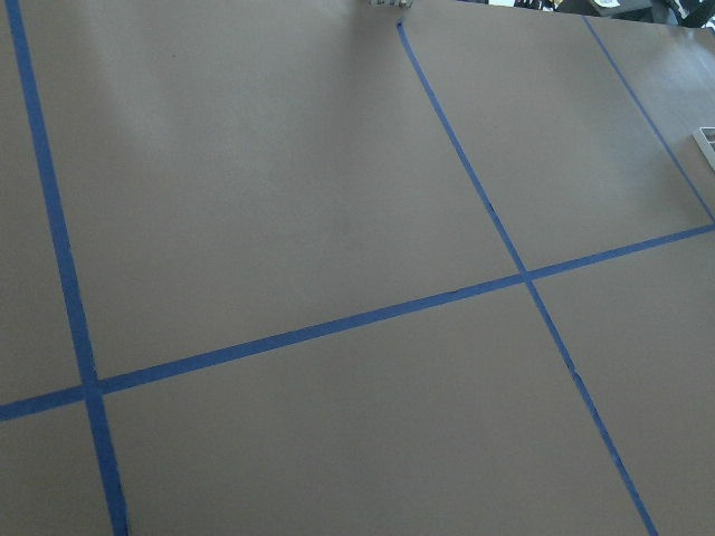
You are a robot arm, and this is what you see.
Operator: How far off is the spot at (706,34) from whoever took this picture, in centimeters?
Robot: The spot at (706,34) sits 104.0 cm from the camera.
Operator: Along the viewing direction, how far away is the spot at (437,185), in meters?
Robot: From the viewpoint of this photo, the spot at (437,185) is 0.536 m away.
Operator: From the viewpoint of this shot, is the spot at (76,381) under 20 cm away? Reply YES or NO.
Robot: NO
